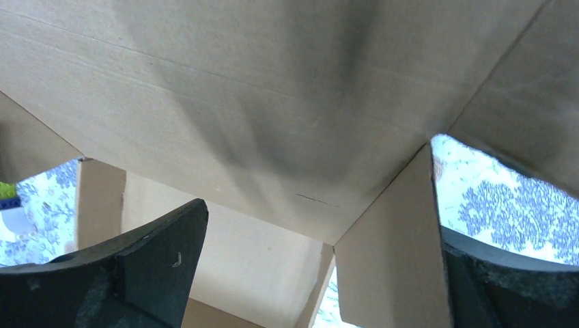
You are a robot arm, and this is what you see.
* **farther from camera (point 117,158 vs point 290,308):** Point 290,308
* **closer one (point 229,227, point 217,313):** Point 229,227
* **point 234,247 depth:** 34.1cm
* **point 300,313 range from camera:** 36.0cm
* **point 316,257 camera distance:** 32.8cm
